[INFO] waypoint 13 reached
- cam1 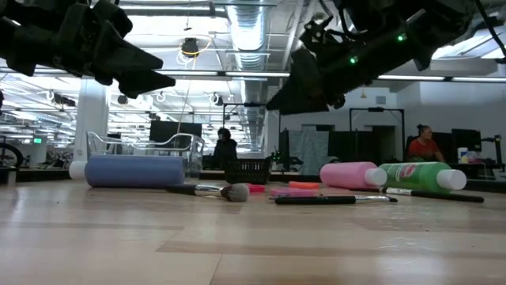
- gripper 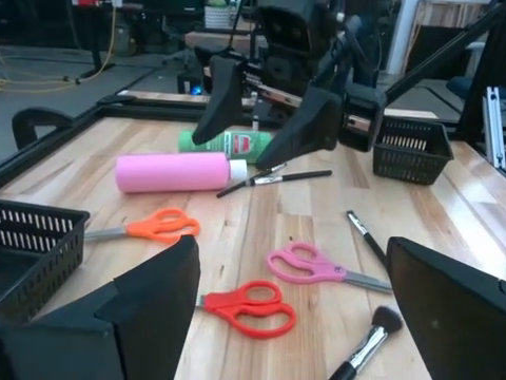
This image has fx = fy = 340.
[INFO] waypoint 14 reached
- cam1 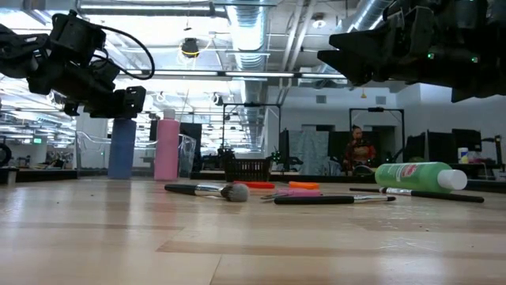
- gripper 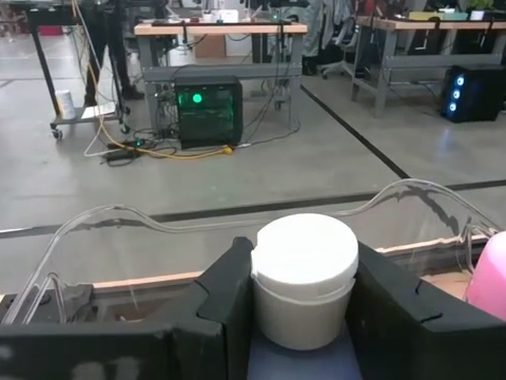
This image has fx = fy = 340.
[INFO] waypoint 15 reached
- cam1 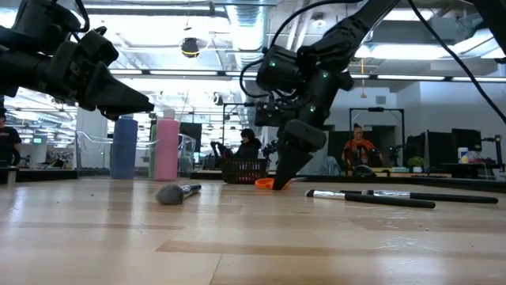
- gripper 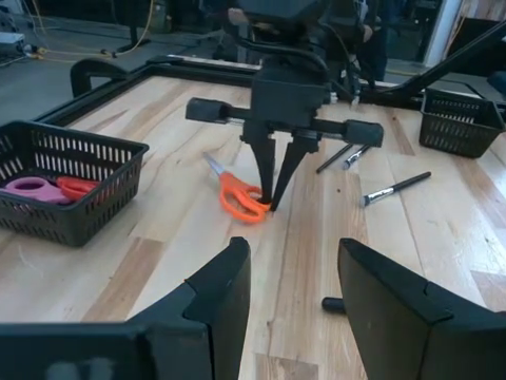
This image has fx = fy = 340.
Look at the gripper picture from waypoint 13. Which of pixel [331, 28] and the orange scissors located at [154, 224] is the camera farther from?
The orange scissors located at [154, 224]
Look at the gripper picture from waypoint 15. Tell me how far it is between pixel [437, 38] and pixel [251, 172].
457.0 centimetres
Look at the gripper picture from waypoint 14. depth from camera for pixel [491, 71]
284.1 centimetres
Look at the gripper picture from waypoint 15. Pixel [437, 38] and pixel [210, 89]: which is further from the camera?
Pixel [437, 38]
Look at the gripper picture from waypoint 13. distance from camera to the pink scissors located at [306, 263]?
33.8 centimetres
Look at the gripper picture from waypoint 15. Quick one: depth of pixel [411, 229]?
33.7 centimetres
